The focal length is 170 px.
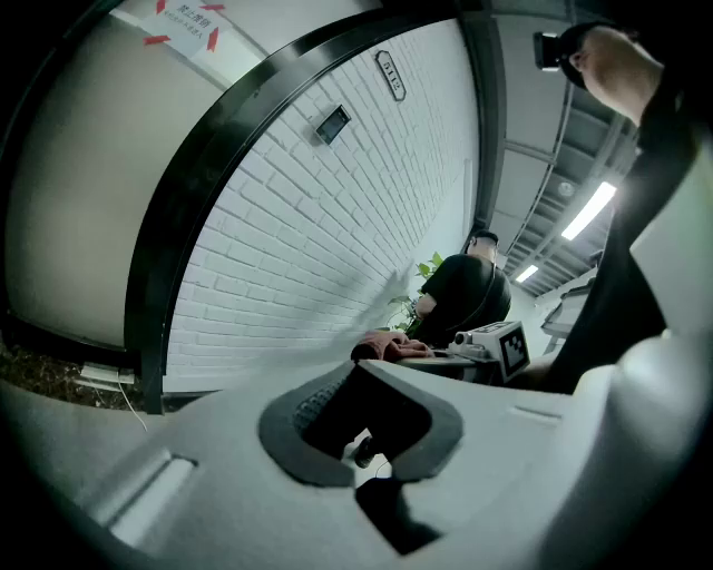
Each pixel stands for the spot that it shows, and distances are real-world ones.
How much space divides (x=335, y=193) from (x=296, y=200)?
0.583 feet

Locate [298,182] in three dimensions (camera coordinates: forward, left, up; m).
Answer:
(0.506, 0.204, 0.350)

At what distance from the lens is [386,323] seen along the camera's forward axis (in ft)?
5.96

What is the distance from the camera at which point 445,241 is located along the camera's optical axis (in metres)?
2.09

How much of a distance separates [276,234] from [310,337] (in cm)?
65.5

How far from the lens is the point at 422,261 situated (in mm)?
1763

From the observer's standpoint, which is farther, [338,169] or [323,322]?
[323,322]

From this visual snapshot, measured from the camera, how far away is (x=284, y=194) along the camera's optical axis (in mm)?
496

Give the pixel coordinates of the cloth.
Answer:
(391, 345)

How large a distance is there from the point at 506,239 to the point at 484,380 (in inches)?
157.81

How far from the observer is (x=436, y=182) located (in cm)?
119.3

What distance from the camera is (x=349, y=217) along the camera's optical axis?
75.0 centimetres

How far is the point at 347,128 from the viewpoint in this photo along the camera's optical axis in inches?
20.06

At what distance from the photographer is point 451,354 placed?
22.3cm

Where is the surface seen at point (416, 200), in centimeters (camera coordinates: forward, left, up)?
(110.0, -42.0, 59.9)

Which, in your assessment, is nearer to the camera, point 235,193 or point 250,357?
point 235,193

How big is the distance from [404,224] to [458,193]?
1.24 metres

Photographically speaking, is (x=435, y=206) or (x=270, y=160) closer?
(x=270, y=160)
